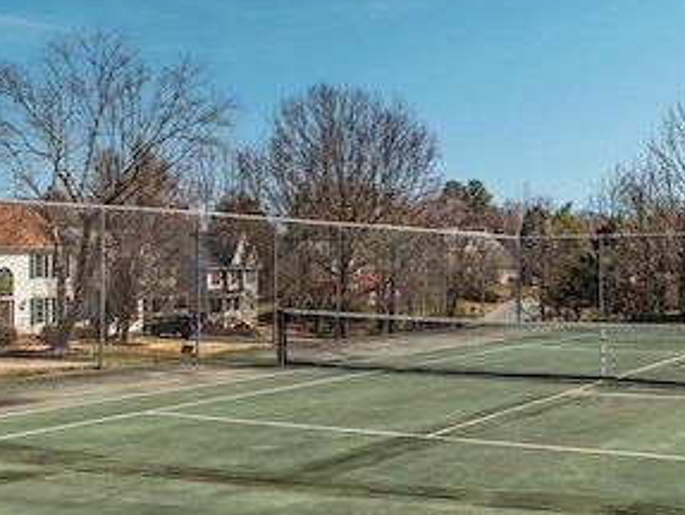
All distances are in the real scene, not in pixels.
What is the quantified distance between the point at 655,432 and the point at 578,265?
3022 cm

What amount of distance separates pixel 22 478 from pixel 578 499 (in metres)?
5.39

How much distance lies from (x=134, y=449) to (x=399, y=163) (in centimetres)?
3847

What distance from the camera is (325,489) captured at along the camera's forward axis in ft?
29.4

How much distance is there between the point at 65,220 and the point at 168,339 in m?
4.25

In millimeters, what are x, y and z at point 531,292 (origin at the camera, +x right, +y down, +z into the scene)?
(9239, 1700, 46956)

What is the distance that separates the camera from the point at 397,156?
48862mm

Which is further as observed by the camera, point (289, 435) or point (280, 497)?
point (289, 435)

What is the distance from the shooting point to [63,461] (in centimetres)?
1062

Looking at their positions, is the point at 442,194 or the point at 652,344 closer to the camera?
the point at 652,344

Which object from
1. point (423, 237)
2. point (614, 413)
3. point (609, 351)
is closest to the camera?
point (614, 413)

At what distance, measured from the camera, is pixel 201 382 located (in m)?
17.8

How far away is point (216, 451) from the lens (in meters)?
11.0

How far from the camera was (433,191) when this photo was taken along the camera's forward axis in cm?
5048

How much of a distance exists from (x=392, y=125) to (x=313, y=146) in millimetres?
4237

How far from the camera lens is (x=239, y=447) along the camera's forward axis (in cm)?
1127

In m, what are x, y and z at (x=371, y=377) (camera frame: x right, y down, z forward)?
(0.55, 2.27, 18.23)

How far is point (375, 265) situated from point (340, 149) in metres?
15.2

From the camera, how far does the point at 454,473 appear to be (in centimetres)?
954

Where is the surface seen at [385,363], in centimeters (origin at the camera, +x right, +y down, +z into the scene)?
(94, 230, 2092)

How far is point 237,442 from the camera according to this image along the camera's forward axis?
11590mm

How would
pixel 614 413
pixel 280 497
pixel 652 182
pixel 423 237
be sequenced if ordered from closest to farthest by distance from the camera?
1. pixel 280 497
2. pixel 614 413
3. pixel 423 237
4. pixel 652 182

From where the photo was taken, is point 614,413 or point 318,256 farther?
point 318,256
